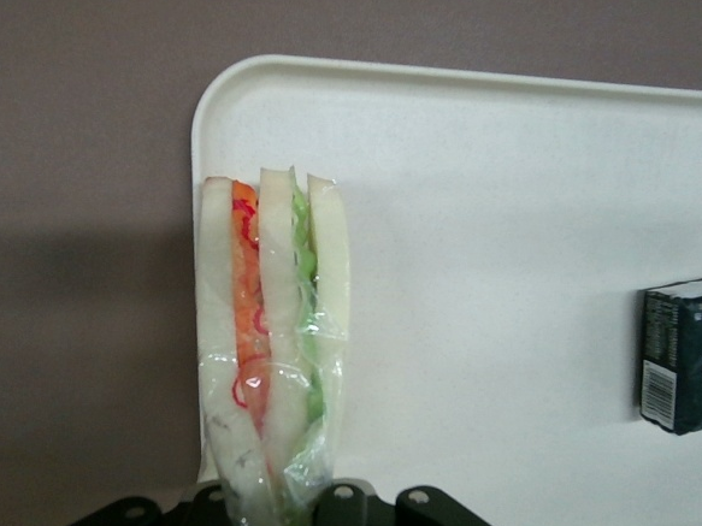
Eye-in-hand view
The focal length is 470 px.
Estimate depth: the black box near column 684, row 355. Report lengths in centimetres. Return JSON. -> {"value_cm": 22.8}
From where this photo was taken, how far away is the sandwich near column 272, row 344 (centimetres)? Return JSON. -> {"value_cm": 12.0}
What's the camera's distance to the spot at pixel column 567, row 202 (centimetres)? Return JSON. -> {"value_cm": 23.2}
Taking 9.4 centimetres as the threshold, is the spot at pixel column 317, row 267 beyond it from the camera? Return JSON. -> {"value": true}
